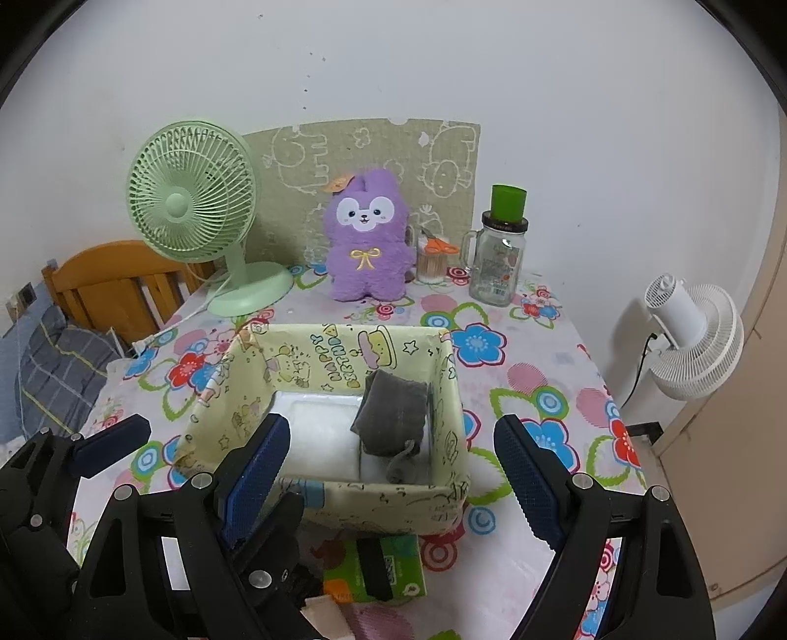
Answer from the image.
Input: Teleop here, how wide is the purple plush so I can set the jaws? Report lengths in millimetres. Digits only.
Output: 124
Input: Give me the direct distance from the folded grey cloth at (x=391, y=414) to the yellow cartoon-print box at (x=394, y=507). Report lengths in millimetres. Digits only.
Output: 95
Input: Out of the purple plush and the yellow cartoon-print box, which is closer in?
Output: yellow cartoon-print box
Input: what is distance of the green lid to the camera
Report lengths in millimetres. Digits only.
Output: 377
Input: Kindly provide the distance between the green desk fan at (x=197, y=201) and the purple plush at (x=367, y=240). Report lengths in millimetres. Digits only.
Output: 254
